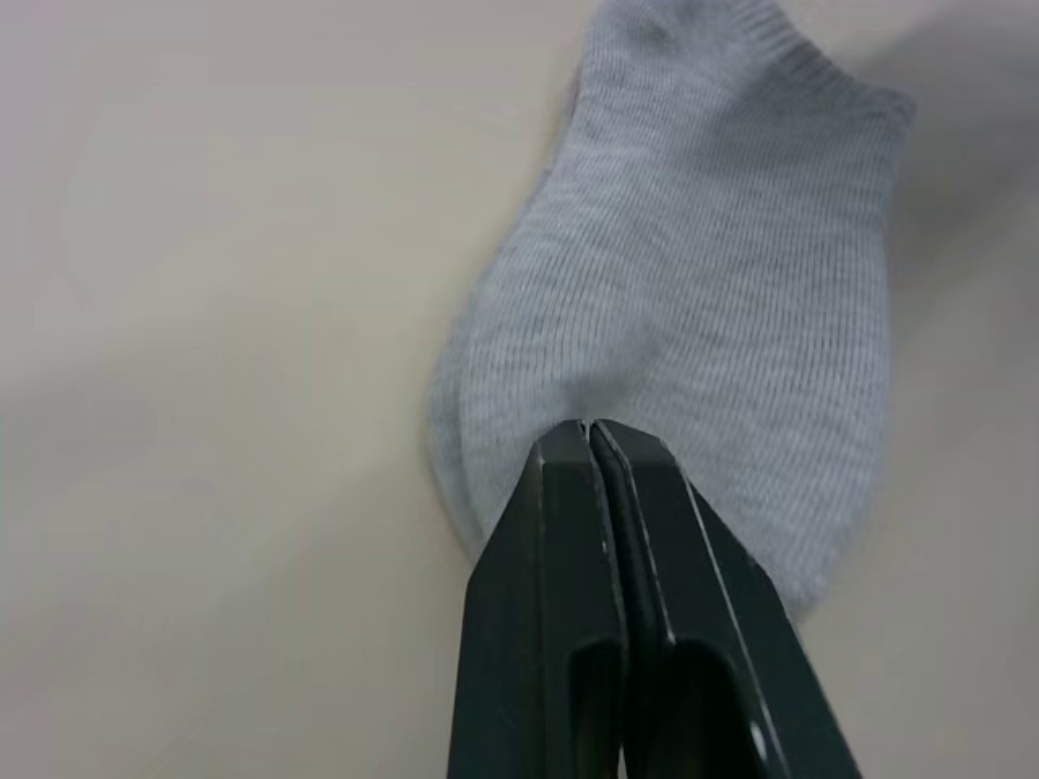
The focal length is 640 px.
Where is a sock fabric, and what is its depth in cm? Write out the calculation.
Pixel: (684, 288)
Edges: (497, 256), (884, 322)
Apparent size = sqrt((884 - 497)^2 + (322 - 256)^2) = 393 px
Physical size: about 7.3 cm
Depth = focal length * physical size / apparent size = 640 * 7.3 / 393 = 11.9 cm
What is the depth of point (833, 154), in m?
0.139
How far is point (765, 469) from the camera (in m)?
0.101
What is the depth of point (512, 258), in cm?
11.4
